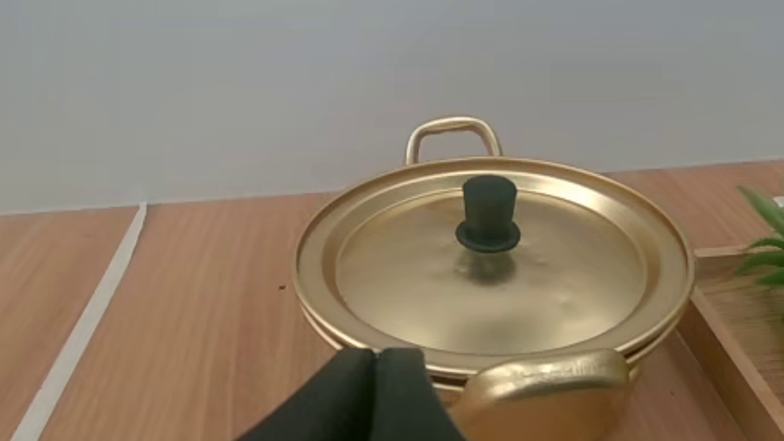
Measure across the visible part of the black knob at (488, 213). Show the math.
Actual span ≈ 3.2 cm
Edges: (488, 176), (488, 252)
Apparent span = 252 - 176 = 76 px
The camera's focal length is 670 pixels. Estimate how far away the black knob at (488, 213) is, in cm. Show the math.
Depth = focal length · actual span / apparent span = 670 · 3.2 / 76 = 28.2 cm
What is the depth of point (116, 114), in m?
0.451
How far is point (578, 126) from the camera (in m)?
0.497
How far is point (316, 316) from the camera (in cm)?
25.0
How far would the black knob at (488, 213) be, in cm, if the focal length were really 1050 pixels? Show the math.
Depth = focal length · actual span / apparent span = 1050 · 3.2 / 76 = 44.2 cm
